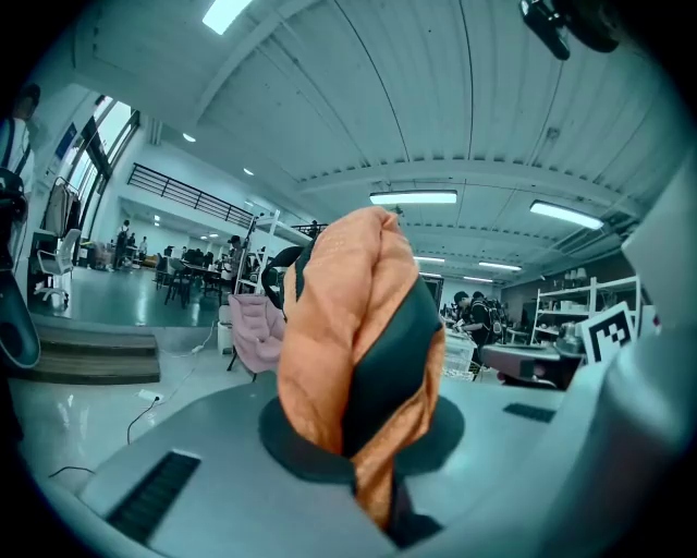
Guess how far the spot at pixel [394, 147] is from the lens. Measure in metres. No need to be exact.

1.6 m

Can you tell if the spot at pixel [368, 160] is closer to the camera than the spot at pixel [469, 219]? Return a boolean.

true

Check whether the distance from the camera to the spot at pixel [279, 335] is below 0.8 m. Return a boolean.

false

